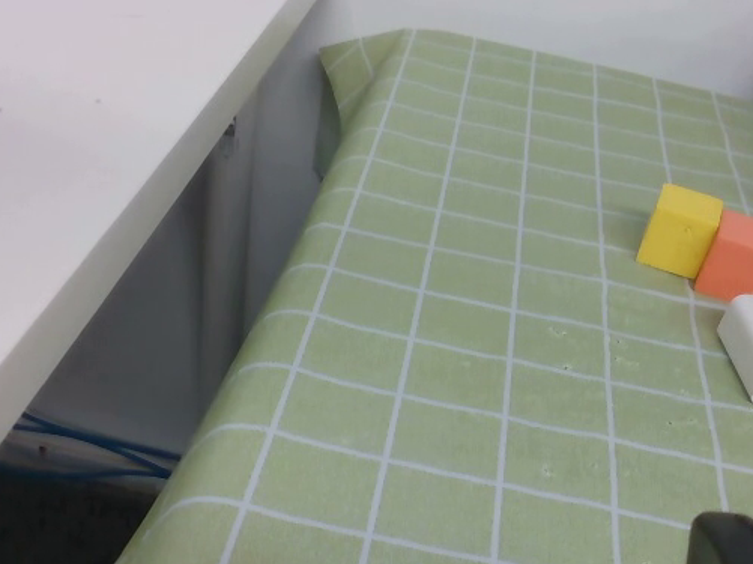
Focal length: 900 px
**Question:** To grasp the yellow toy located at [683, 227], what opening width is needed? Tell me briefly.
**Answer:** 3.4cm

**Question:** Tell me the distance from the viewpoint to the yellow toy located at [683, 227]. Tell me briefly.
**Answer:** Looks like 49.6cm.

